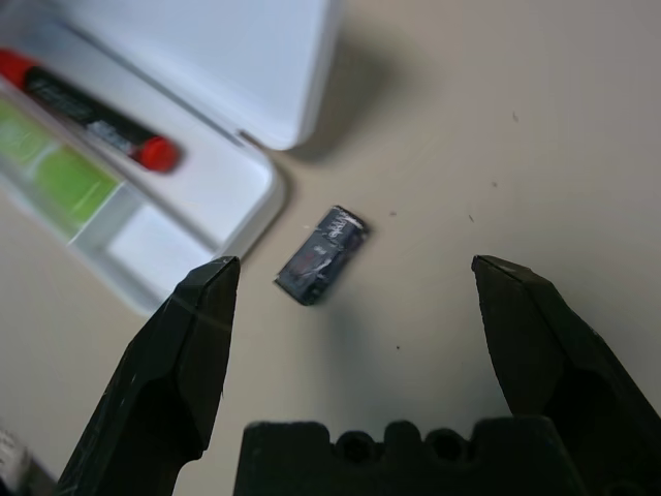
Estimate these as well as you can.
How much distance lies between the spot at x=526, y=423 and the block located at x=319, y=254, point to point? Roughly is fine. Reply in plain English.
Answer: Approximately 11cm.
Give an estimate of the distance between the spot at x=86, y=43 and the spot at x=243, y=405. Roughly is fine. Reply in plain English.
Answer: Straight line: 21cm.
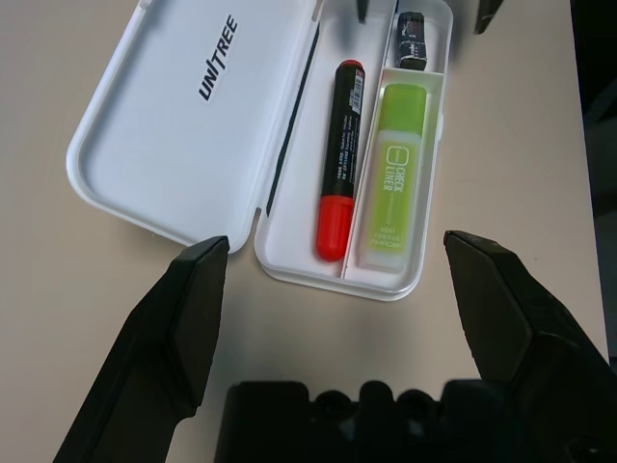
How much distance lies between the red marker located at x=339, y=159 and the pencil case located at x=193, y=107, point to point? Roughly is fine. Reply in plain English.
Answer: Approximately 8cm.
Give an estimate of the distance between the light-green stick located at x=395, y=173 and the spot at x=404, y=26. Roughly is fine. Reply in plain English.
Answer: Straight line: 11cm.
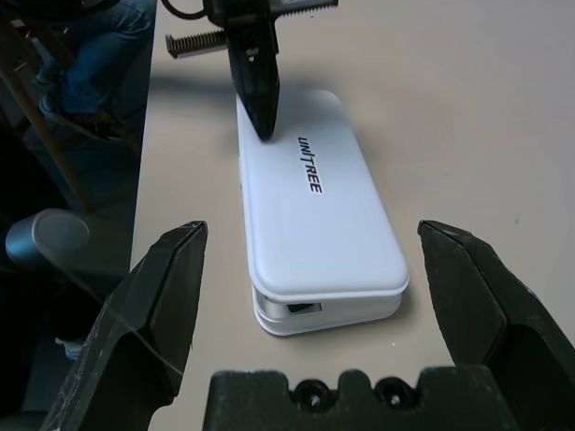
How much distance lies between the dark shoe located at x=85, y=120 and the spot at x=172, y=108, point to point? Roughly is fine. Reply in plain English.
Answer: Approximately 103cm.
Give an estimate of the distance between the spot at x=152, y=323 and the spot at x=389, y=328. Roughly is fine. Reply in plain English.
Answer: Straight line: 15cm.
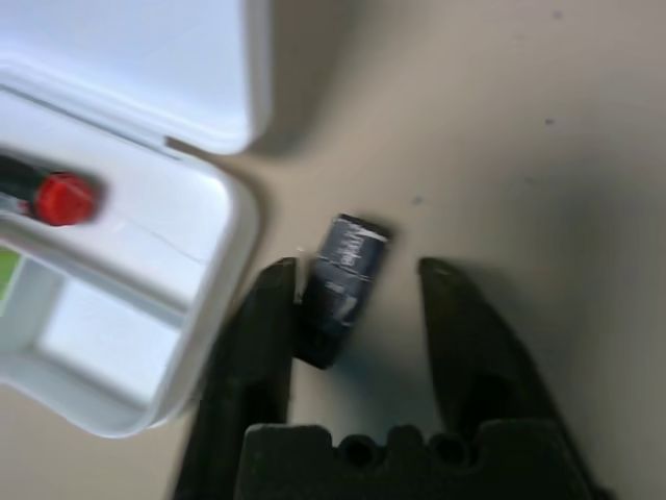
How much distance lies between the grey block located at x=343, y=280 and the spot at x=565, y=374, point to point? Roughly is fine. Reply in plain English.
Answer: Approximately 7cm.
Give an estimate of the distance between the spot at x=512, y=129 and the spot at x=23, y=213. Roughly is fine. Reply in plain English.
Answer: Straight line: 15cm.
